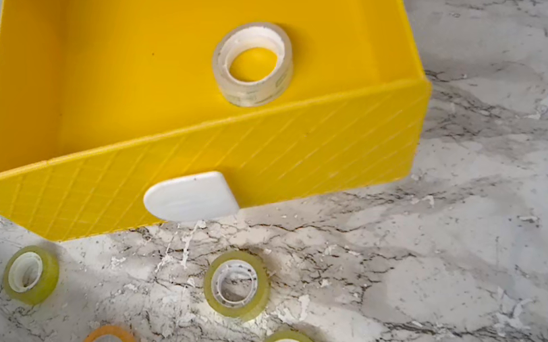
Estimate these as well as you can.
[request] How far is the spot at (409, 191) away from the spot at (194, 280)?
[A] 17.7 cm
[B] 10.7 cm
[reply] [A]
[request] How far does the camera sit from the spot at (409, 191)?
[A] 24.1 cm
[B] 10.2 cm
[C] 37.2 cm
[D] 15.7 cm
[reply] [C]
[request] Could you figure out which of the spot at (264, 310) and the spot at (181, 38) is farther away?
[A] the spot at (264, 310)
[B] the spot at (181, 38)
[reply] [A]
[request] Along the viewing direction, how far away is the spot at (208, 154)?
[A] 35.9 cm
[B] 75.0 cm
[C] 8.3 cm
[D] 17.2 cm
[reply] [D]
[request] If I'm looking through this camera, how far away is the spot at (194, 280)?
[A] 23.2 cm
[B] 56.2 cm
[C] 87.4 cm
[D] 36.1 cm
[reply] [D]
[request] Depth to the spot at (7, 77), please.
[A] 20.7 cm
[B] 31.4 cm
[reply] [A]
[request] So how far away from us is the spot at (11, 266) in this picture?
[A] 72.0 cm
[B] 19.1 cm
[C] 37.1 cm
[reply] [C]
